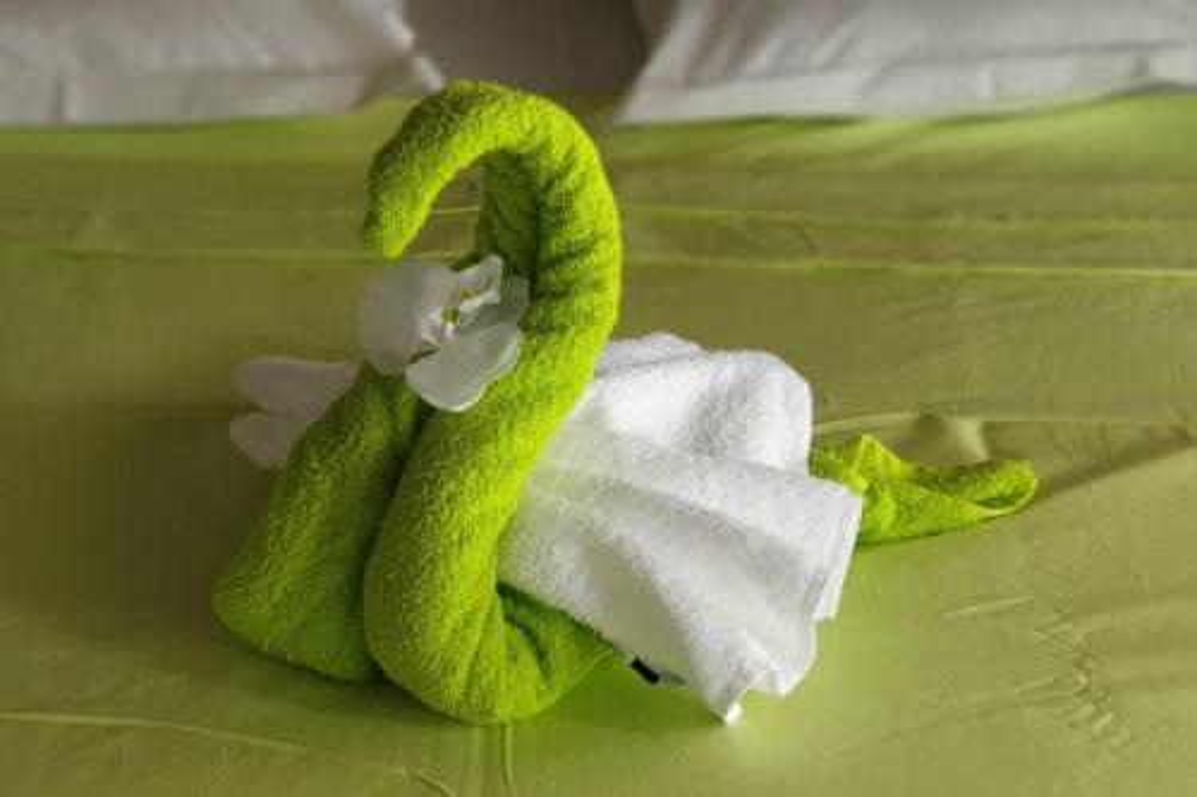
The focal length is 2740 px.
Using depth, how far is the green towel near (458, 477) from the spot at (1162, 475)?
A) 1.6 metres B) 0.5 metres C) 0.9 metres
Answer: B
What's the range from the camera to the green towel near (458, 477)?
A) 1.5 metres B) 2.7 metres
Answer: A
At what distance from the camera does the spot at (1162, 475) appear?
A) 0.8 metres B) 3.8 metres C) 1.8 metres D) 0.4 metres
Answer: C
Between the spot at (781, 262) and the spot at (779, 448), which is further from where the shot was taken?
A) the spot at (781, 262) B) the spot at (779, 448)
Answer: A
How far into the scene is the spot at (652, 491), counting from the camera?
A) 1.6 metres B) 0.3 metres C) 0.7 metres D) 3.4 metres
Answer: A
